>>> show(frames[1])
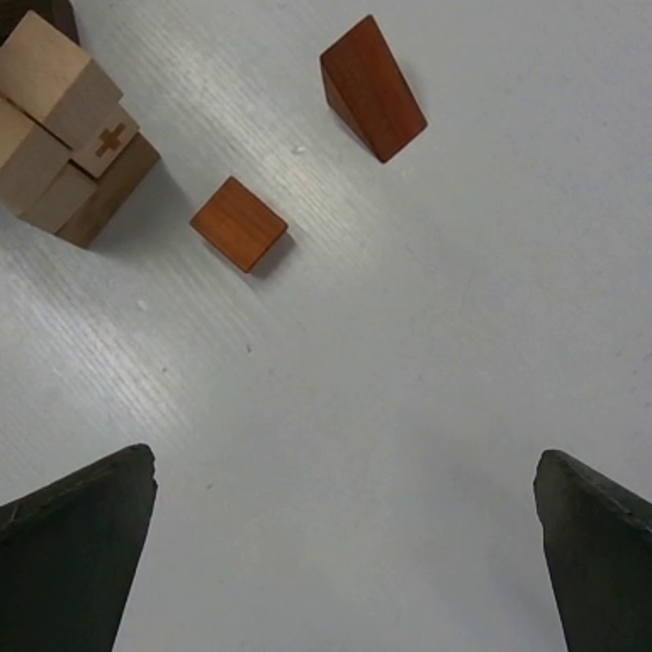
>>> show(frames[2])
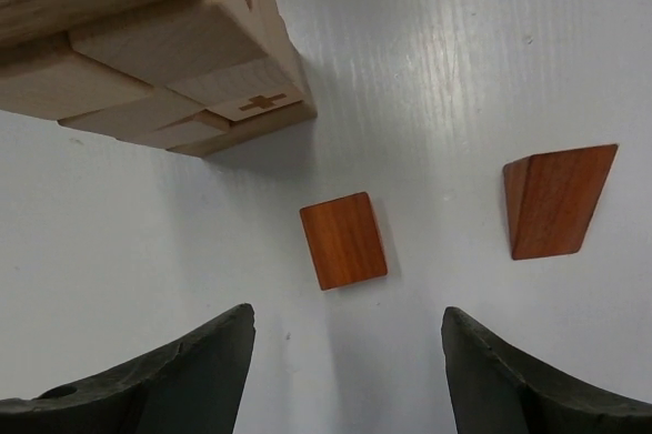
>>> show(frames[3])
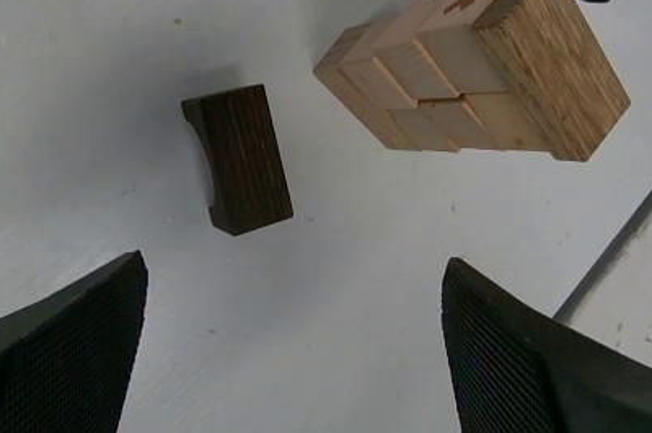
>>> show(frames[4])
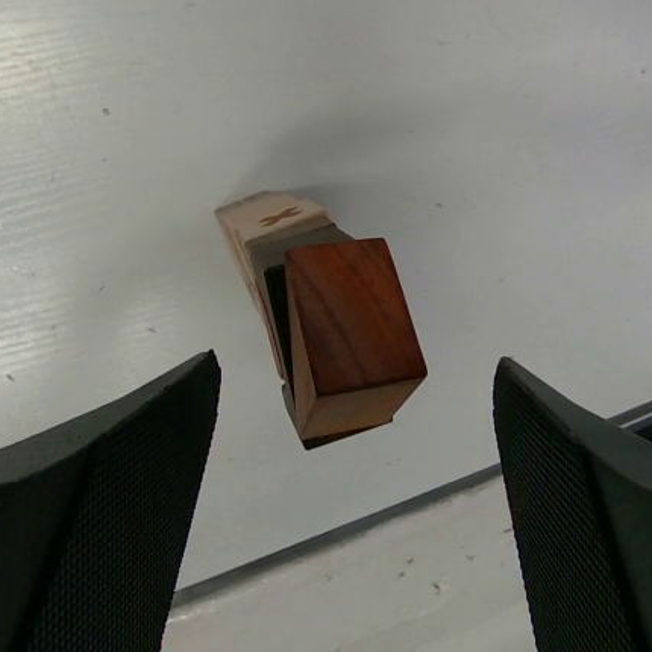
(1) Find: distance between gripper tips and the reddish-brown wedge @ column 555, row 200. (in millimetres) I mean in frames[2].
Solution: Distance is 90 millimeters.
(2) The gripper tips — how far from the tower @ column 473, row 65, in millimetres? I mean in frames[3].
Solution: About 110 millimeters from the tower @ column 473, row 65.
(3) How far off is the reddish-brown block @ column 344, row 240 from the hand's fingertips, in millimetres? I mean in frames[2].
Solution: The fingertips are 43 millimeters from the reddish-brown block @ column 344, row 240.
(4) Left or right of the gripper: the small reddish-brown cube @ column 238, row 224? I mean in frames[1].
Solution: Left, I think.
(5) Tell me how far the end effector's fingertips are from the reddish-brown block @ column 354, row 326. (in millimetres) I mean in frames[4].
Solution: It's 10 millimeters.
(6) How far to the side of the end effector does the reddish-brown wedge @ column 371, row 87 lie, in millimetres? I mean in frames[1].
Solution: I'd say 5 millimeters to the right.
